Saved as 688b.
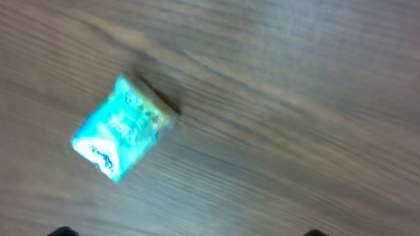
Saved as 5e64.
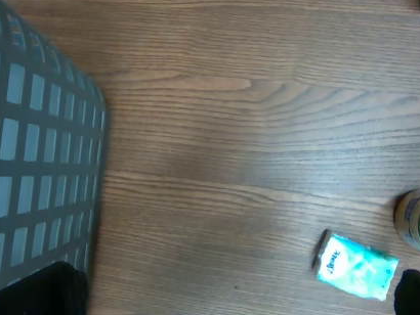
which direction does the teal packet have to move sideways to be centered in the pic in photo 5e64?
left
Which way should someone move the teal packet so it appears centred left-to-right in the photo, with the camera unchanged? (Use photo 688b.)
right
